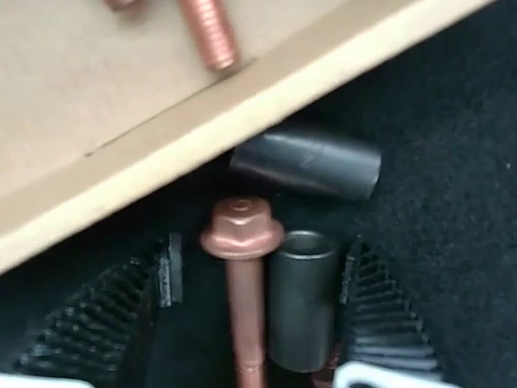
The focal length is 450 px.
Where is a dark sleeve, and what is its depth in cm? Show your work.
Pixel: (302, 296)
Endpoints: (297, 371), (306, 231)
Size in the image = √((306 − 297)² + (371 − 231)²) = 140 px
Actual size ≈ 3.8 cm
Depth = focal length × actual size / size in the image = 450 × 3.8 / 140 = 12.2 cm
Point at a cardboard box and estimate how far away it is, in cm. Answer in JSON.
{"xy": [206, 147], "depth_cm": 8.1}
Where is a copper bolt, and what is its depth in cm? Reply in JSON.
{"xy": [243, 247], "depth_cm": 10.5}
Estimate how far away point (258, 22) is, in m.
0.108
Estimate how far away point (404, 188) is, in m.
0.126
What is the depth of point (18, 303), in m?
0.135
